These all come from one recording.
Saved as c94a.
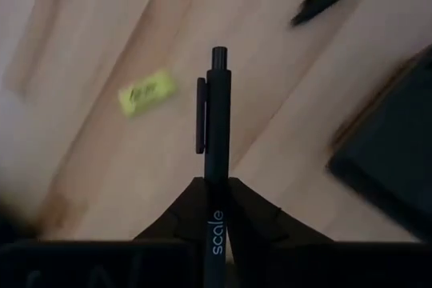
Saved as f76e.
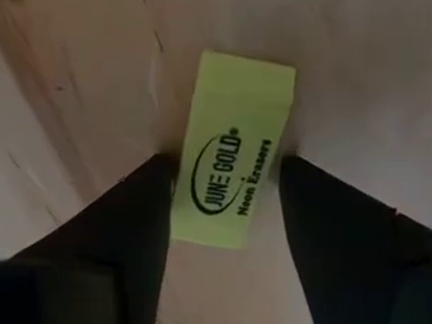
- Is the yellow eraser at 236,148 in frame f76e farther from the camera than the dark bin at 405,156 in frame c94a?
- no
